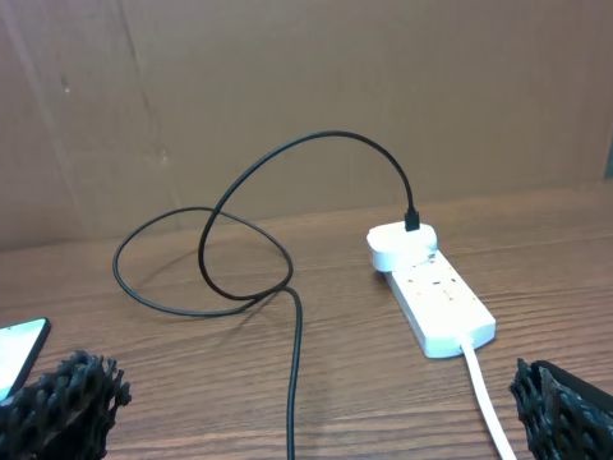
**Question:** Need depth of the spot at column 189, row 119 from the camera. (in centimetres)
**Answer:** 57.4

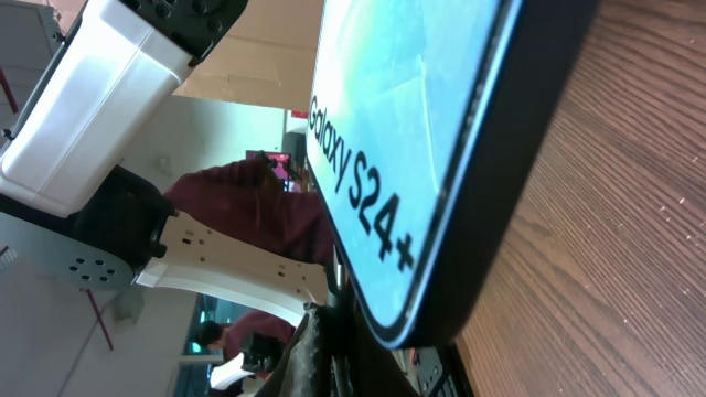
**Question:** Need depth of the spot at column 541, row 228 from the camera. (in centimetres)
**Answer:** 29.6

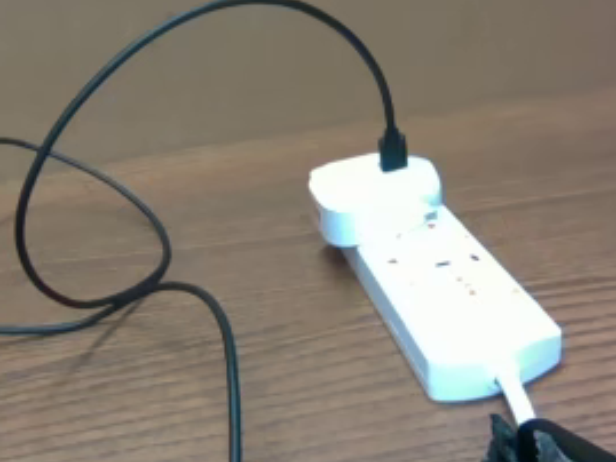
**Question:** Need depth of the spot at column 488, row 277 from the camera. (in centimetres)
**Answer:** 39.6

